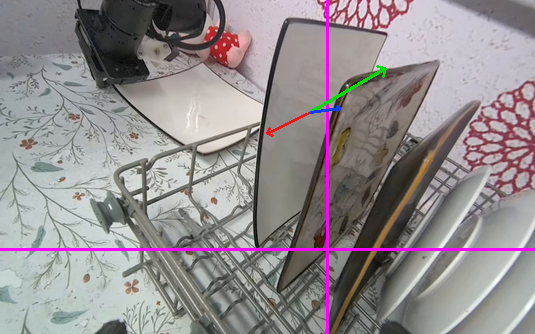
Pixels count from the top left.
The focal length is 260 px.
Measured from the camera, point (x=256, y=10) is 65.0 cm away.
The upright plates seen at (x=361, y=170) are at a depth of 28.7 cm.
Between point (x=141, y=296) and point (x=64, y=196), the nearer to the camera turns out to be point (x=141, y=296).
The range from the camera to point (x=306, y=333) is 26.0 cm.
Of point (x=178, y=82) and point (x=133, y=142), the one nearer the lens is point (x=133, y=142).
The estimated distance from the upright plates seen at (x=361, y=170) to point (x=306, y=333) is 16.9 cm.
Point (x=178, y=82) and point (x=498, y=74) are 54.0 cm apart.
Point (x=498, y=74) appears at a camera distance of 41.1 cm.
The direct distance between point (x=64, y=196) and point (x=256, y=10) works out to 56.1 cm.
